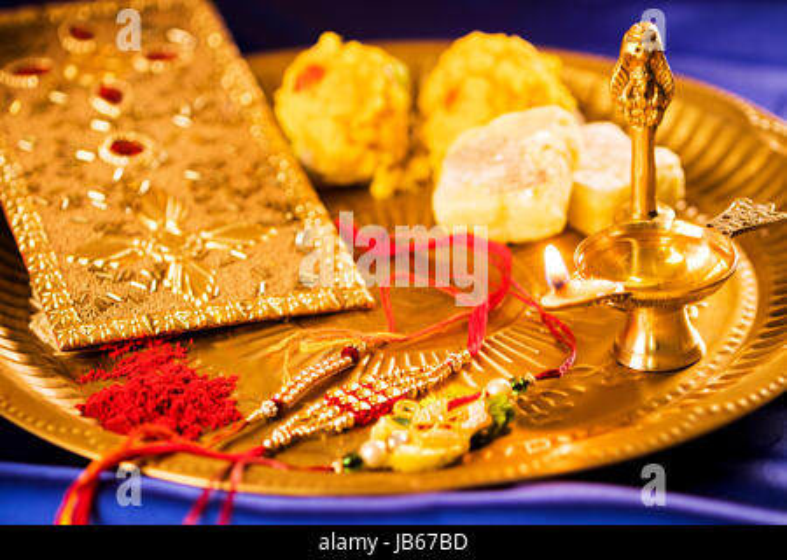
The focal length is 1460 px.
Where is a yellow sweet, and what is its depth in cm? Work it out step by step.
Location: (485, 86)
Endpoints: (422, 114), (555, 56)
Apparent span = √((555 - 422)² + (114 - 56)²) = 145 px
Actual span ≈ 4.9 cm
Distance from the camera = focal length · actual span / apparent span = 1460 · 4.9 / 145 = 49.3 cm
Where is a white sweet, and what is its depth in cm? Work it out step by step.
Location: (511, 175)
Endpoints: (438, 223), (578, 130)
Apparent span = √((578 - 438)² + (223 - 130)²) = 168 px
Actual span ≈ 5.3 cm
Distance from the camera = focal length · actual span / apparent span = 1460 · 5.3 / 168 = 46.1 cm
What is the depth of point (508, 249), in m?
0.451
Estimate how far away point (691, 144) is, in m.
0.517
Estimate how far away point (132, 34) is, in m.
0.531
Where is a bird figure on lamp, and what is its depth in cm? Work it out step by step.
Location: (642, 77)
Endpoints: (642, 21), (642, 126)
Apparent span = 126 - 21 = 105 px
Actual span ≈ 2.8 cm
Distance from the camera = focal length · actual span / apparent span = 1460 · 2.8 / 105 = 38.9 cm
